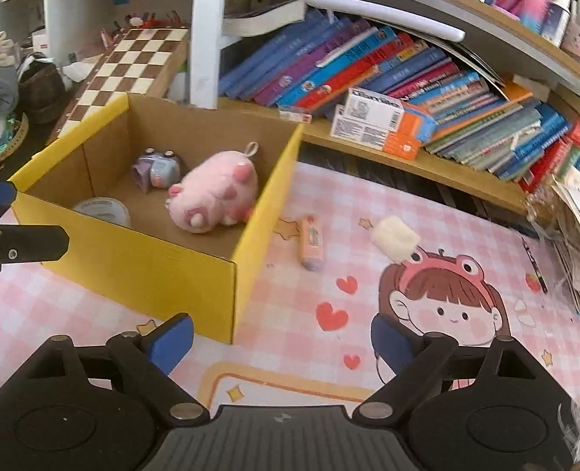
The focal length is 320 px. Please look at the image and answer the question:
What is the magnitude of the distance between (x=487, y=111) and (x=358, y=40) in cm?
24.9

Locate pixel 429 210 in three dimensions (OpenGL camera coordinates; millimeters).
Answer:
(224, 40, -481)

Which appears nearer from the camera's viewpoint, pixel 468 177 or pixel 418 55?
pixel 418 55

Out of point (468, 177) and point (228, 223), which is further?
point (468, 177)

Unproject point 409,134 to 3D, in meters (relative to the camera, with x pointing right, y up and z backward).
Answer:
(0.191, 0.161, -0.470)

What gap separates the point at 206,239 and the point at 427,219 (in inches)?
12.80

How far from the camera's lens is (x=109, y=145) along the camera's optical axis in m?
0.36

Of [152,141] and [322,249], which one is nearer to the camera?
[322,249]

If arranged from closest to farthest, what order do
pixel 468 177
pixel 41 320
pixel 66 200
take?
1. pixel 41 320
2. pixel 66 200
3. pixel 468 177

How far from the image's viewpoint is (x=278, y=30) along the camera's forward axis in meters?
0.46

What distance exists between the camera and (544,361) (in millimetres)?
308

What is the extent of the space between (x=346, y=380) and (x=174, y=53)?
1.715 ft

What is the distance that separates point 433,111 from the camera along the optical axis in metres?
0.48

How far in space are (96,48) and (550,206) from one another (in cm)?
106.9

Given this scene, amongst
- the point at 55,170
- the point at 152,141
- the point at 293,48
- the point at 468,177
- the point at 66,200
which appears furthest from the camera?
the point at 468,177

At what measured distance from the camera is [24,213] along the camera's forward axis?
0.723ft

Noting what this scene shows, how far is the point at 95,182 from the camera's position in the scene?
34.9cm

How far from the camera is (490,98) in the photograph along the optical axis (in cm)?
44.7

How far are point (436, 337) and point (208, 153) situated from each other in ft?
1.19

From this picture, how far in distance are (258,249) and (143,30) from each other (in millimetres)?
482

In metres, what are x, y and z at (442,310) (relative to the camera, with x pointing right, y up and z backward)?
(0.181, -0.089, -0.345)

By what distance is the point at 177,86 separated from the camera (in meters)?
0.51

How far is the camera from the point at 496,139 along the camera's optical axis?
1.590ft
